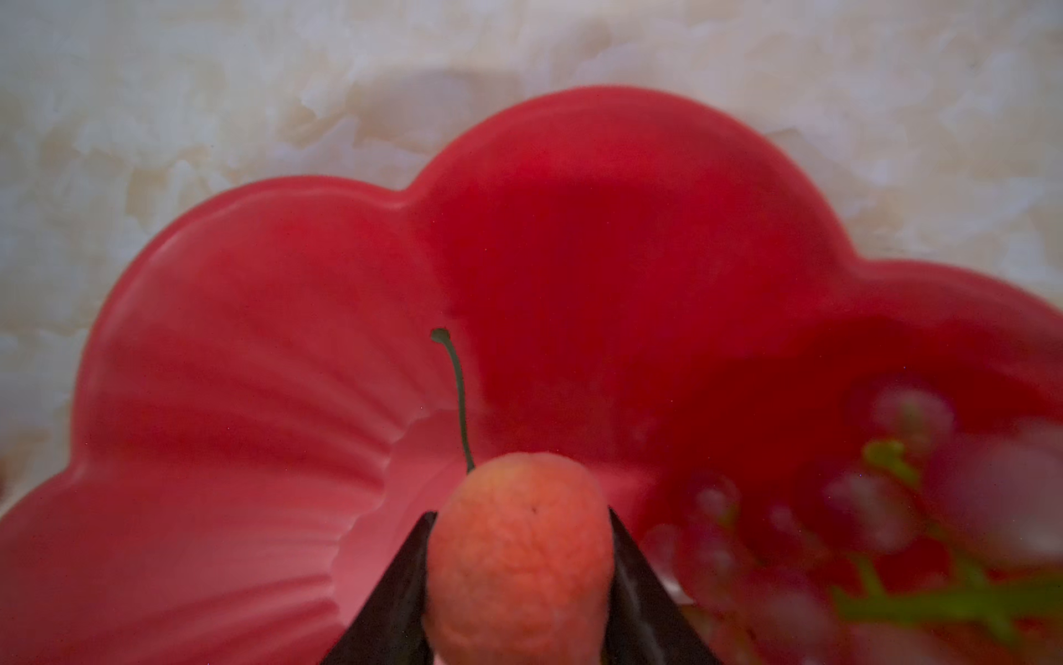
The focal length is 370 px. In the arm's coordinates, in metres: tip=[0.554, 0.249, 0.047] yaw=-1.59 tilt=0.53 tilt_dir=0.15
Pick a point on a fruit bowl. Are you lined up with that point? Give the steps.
Fruit bowl: pixel (666, 310)
Going straight down, the gripper lands at: (513, 529)
Gap right in the image ≈ 0.039 m
Gap up in the image ≈ 0.053 m
Image right, in the arm's axes = (cos(yaw), sin(yaw)) = (cos(-1.59), sin(-1.59)) = (-0.019, -1.000)
Image up, in the arm's axes = (-sin(yaw), cos(yaw)) = (1.000, -0.019)
Move = gap right × image right + gap up × image up = 0.039 × (-0.019, -1.000) + 0.053 × (1.000, -0.019) = (0.052, -0.040) m
Target = tip + move = (0.554, 0.249) + (0.052, -0.040) = (0.606, 0.209) m
Length of the move = √(0.052² + (-0.040)²) = 0.066 m
Lined up (within 0.02 m)? 0.066 ≥ 0.02, so no
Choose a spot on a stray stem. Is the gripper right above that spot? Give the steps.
Stray stem: pixel (440, 336)
Going straight down, the gripper lands at: (513, 529)
Gap right in the image ≈ -0.021 m
Gap up in the image ≈ 0.047 m
Image right, in the arm's axes = (cos(yaw), sin(yaw)) = (cos(-1.59), sin(-1.59)) = (-0.019, -1.000)
Image up, in the arm's axes = (-sin(yaw), cos(yaw)) = (1.000, -0.019)
Move = gap right × image right + gap up × image up = -0.021 × (-0.019, -1.000) + 0.047 × (1.000, -0.019) = (0.047, 0.020) m
Target = tip + move = (0.554, 0.249) + (0.047, 0.020) = (0.601, 0.269) m
Length of the move = √(0.047² + 0.020²) = 0.051 m
Lined up (within 0.02 m)? 0.051 ≥ 0.02, so no
